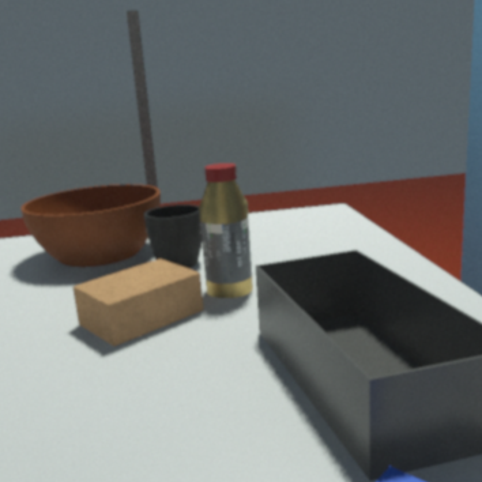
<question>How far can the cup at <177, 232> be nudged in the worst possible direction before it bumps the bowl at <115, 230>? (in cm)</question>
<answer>approx. 0.6 centimeters</answer>
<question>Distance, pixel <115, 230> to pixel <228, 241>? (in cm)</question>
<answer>approx. 16.9 centimeters</answer>
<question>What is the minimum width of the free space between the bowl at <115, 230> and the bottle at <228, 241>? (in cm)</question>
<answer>approx. 11.8 centimeters</answer>
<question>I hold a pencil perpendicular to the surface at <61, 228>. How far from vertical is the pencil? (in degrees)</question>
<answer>approx. 80 degrees</answer>
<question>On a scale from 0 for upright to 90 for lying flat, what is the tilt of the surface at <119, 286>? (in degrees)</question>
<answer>approx. 90 degrees</answer>
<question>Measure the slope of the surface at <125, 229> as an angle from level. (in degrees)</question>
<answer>approx. 72 degrees</answer>
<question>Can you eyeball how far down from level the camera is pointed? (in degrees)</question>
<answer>approx. 17 degrees</answer>
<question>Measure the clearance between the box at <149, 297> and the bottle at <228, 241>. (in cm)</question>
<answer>approx. 2.8 centimeters</answer>
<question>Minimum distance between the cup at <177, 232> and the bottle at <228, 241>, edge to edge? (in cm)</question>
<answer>approx. 5.2 centimeters</answer>
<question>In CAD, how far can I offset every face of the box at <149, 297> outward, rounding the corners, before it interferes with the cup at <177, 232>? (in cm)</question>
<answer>approx. 6.0 centimeters</answer>
